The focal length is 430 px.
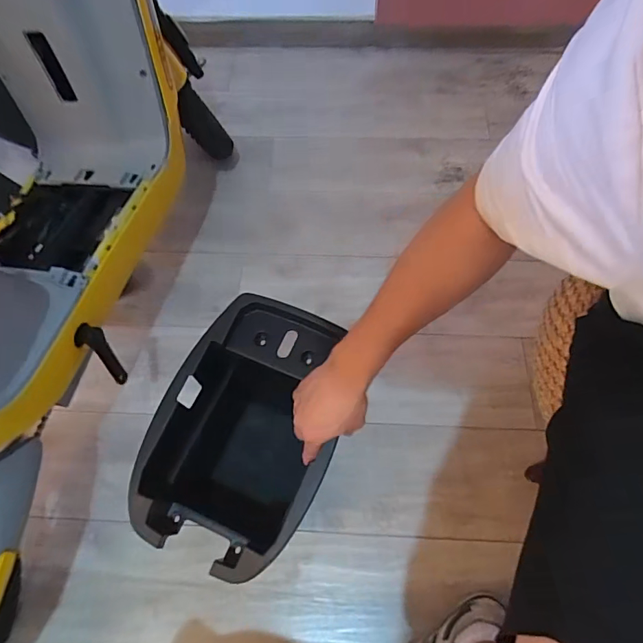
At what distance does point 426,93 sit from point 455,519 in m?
1.18

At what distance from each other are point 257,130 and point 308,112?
0.16m

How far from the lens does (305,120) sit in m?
1.29

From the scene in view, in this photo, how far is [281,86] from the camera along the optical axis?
132.8 centimetres

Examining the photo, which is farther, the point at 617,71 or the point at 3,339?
the point at 3,339

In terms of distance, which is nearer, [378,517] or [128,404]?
[378,517]

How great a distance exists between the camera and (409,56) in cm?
141.8

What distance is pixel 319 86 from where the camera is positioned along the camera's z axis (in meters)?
1.31

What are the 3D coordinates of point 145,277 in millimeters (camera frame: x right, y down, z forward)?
(-419, -104, 1029)

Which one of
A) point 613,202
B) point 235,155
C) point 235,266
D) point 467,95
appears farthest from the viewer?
point 467,95

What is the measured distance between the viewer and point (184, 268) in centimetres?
103.6

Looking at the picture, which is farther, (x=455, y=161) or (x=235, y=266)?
(x=455, y=161)

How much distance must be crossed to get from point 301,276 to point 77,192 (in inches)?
18.86

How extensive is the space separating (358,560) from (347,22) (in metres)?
1.50

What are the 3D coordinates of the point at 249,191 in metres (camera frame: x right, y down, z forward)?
(-0.188, -0.338, 1.121)

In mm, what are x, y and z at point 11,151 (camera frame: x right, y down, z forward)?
(-884, -485, 1232)

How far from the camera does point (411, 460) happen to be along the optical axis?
2.766 ft

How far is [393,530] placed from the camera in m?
0.78

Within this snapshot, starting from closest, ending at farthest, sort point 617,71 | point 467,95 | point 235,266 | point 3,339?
point 617,71, point 3,339, point 235,266, point 467,95

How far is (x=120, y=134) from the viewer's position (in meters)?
0.79

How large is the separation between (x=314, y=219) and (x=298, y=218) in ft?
0.14

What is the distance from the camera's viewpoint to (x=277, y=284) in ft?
3.29

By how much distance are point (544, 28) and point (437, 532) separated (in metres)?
1.50
